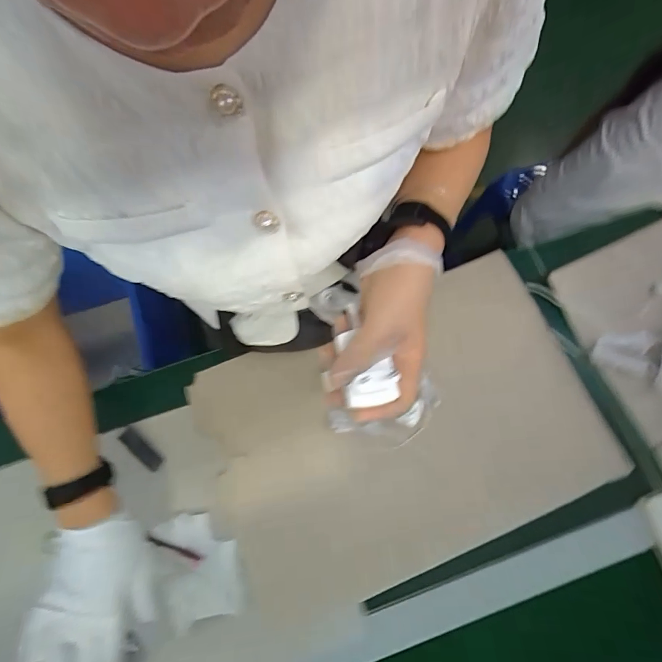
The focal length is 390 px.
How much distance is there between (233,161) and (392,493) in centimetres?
55.6

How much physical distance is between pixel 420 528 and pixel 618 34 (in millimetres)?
1368

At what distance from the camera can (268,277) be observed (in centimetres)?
29.9

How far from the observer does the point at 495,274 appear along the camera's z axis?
625mm

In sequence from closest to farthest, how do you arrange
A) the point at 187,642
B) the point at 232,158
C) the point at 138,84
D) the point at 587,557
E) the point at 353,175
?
the point at 138,84 < the point at 232,158 < the point at 353,175 < the point at 187,642 < the point at 587,557

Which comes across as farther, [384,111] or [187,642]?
[187,642]

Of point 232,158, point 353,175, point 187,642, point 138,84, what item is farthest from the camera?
point 187,642

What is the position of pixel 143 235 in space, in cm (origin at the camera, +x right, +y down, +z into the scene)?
(-12.2, -6.3, 25.4)

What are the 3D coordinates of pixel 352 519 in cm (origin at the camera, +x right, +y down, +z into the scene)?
(3.4, 30.2, 62.3)

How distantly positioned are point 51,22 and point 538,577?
0.769m

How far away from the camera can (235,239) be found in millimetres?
270

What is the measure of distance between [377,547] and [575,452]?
1.040 ft

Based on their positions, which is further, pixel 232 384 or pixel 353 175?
pixel 232 384

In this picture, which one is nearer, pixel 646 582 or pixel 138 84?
pixel 138 84

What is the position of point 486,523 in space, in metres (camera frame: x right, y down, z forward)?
(0.216, 0.268, 0.542)

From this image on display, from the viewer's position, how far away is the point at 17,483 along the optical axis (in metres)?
0.556

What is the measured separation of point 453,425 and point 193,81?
0.559 metres

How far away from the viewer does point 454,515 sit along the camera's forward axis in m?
0.567

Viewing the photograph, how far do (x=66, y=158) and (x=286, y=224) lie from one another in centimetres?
13.0

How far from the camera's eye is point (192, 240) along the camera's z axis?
262 mm

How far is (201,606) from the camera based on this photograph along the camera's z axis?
47.1 cm

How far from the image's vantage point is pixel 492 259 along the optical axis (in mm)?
632

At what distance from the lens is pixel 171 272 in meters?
0.275
